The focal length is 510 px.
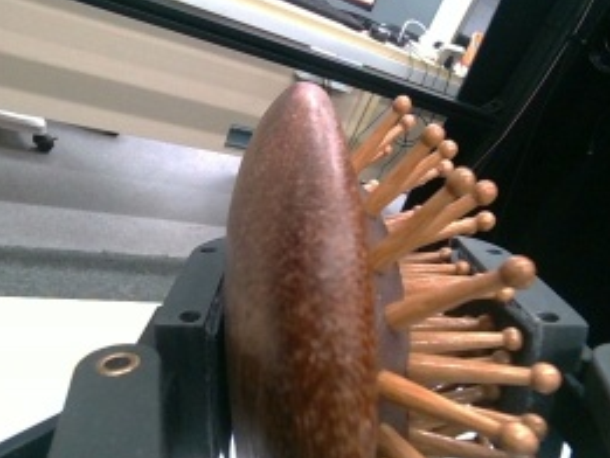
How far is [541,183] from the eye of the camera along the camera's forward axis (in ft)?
4.58

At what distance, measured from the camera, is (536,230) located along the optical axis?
1416 millimetres

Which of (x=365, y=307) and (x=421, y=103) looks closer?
(x=365, y=307)

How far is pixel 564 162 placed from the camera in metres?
1.36

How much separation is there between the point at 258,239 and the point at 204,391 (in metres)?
0.03

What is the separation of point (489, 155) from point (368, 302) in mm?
1329

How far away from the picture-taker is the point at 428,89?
3.968 feet

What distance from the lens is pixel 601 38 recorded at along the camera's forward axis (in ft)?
4.00

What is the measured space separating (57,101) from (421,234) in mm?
1309

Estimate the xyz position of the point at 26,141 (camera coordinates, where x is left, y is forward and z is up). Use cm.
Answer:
(95.0, 171.7, 29.9)

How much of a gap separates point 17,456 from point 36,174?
1727mm

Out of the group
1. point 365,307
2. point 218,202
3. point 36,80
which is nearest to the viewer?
point 365,307

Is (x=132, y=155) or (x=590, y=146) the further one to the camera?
(x=132, y=155)

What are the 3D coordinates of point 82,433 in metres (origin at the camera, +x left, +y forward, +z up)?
(0.026, 0.058, -0.024)

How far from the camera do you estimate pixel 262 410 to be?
6.6 centimetres

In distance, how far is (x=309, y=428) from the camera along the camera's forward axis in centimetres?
6.1

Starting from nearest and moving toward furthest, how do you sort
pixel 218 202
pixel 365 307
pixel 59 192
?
pixel 365 307
pixel 59 192
pixel 218 202

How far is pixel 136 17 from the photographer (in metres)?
0.85

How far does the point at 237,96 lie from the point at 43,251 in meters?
0.65

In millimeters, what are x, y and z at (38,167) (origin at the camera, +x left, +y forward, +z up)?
(856, 1615, 198)

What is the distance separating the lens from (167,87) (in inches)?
50.29

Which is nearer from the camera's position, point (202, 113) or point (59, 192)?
point (202, 113)
